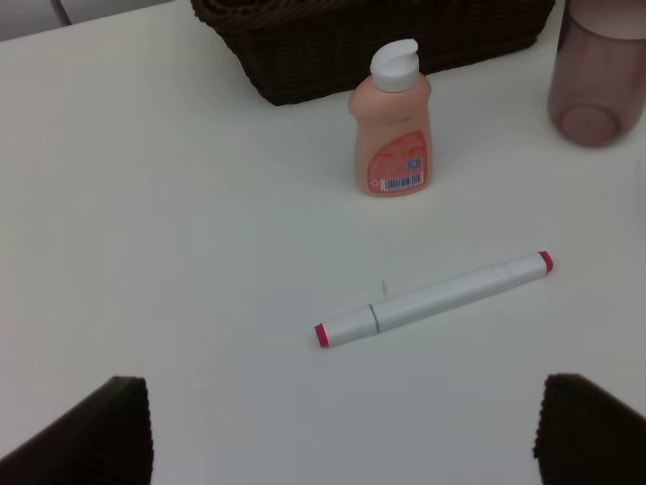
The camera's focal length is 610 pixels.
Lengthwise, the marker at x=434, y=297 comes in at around 16 cm.
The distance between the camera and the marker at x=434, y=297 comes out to 38 cm.
